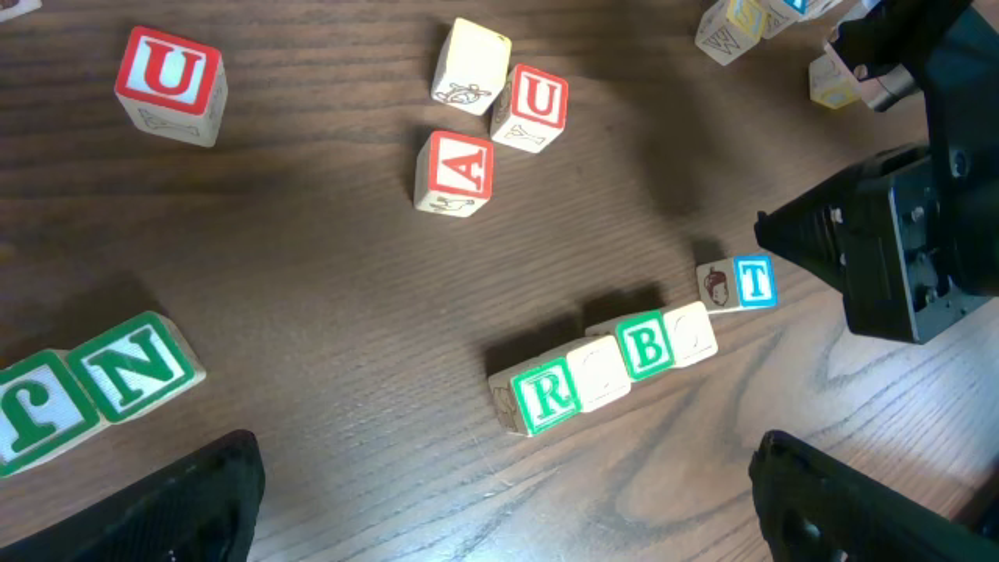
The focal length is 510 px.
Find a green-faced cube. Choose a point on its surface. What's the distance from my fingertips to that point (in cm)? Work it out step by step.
Where the fingertips would meet: pixel (498, 461), depth ≈ 9.5 cm
Green-faced cube: pixel (136, 366), depth ≈ 17.4 cm
Ahead = object depth - fingertip depth = 17.4 - 9.5 = 7.9 cm
Right of the fingertips ≈ -12.6 cm
Down from the fingertips ≈ -0.5 cm
Distance = √(ahead² + right² + down²) = √(7.9² + (-12.6)² + (-0.5)²) = 14.9 cm
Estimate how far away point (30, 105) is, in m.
0.200
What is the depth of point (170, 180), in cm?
21.4
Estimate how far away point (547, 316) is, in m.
0.273
